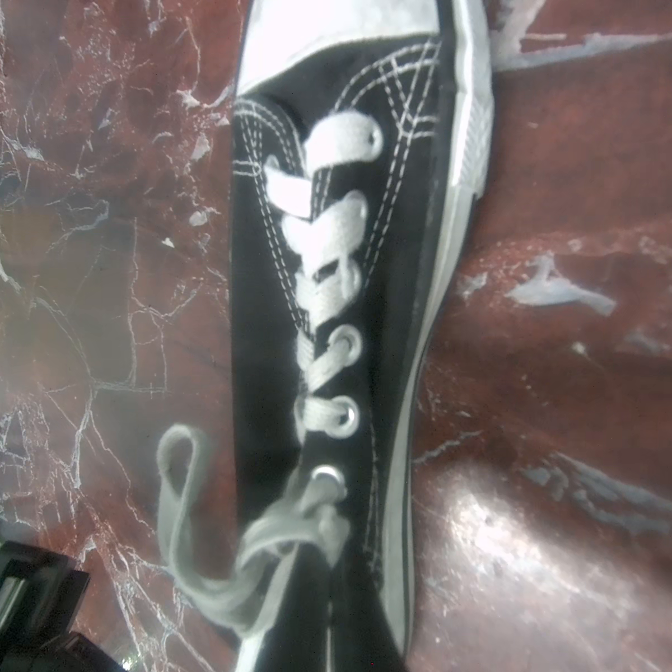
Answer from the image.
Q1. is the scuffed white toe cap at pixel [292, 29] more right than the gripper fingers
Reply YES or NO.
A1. NO

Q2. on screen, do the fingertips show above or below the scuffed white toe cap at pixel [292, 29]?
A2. below

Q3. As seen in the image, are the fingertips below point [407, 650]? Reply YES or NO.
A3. NO

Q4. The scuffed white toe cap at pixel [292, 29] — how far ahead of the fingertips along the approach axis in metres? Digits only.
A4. 0.064

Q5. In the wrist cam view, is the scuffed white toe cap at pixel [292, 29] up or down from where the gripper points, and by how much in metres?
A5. up by 0.110

